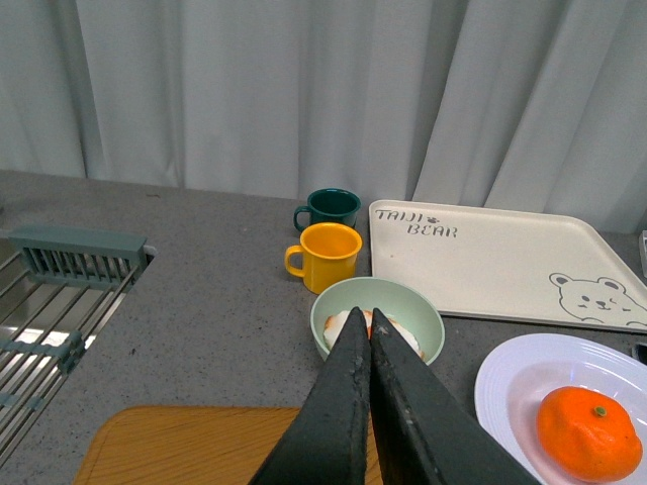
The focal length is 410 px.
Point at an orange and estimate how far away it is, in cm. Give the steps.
Location: (584, 428)
Edge pixels: (559, 464), (619, 404)
Size in pixels = sqrt((619 - 559)**2 + (464 - 404)**2) = 85 px
True size ~ 7.1 cm
Distance from the camera = focal length * true size / size in pixels = 410 * 7.1 / 85 = 34.2 cm
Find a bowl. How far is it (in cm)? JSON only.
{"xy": [398, 300], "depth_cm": 45.5}
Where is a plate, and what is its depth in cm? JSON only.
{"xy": [529, 366], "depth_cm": 41.3}
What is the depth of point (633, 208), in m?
0.669
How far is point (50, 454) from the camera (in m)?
0.334
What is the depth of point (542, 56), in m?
0.566
